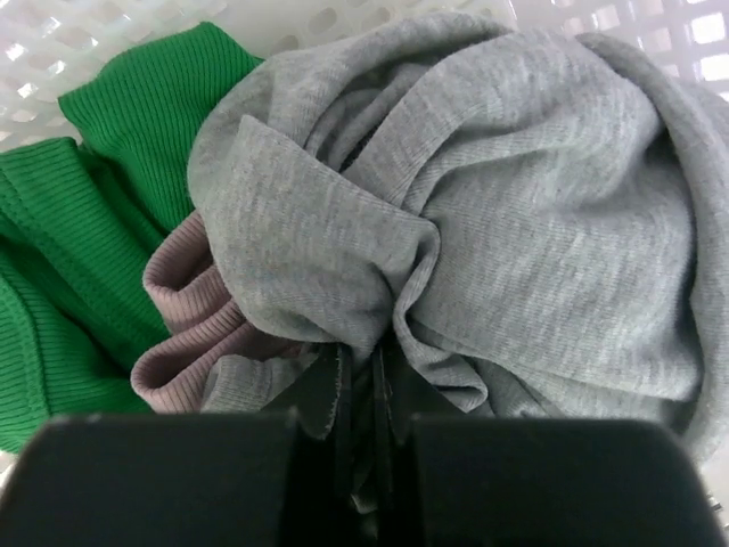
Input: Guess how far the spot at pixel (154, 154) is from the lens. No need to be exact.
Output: 123 millimeters.
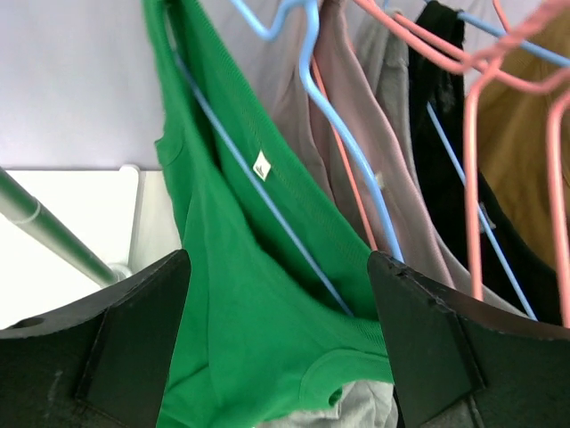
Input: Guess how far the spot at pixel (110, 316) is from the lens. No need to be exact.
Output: 83 millimeters.
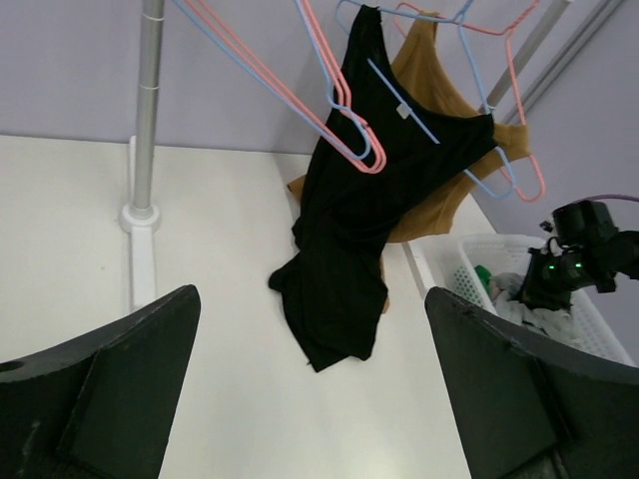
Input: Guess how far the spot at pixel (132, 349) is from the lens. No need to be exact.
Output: 93 millimeters.
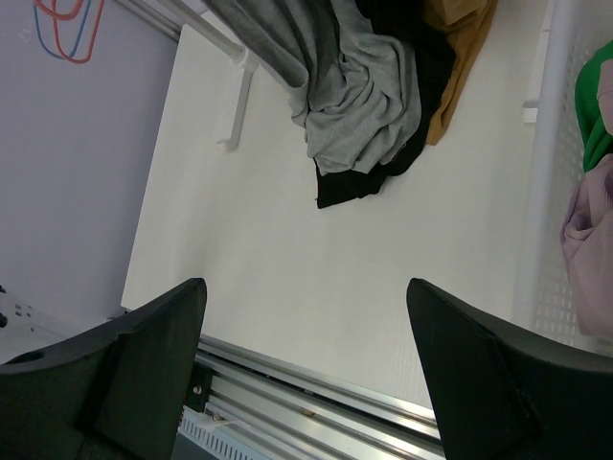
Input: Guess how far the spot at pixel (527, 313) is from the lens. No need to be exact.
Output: 263 millimeters.
